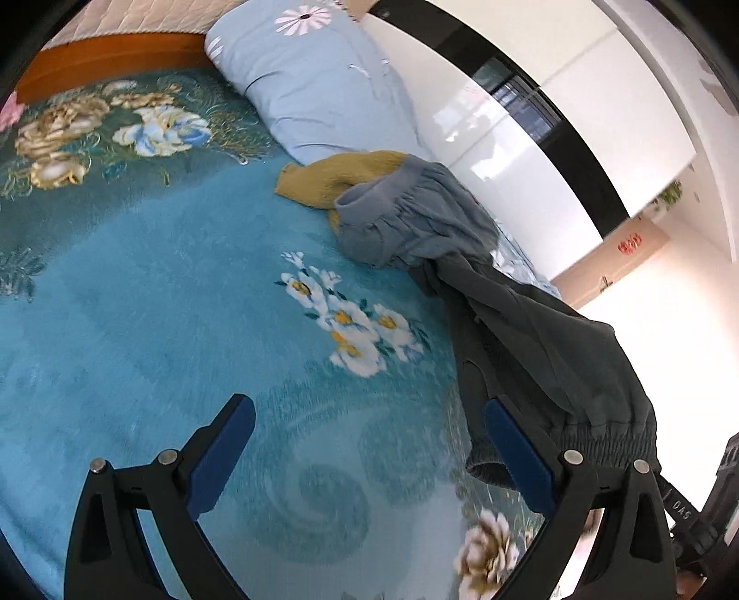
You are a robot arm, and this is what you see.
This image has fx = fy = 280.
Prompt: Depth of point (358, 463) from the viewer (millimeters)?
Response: 250

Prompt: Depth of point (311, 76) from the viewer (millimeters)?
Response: 455

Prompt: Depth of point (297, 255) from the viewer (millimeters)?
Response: 359

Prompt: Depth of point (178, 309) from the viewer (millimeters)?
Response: 221

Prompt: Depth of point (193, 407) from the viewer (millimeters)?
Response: 188

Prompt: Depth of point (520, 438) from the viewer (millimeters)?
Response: 78

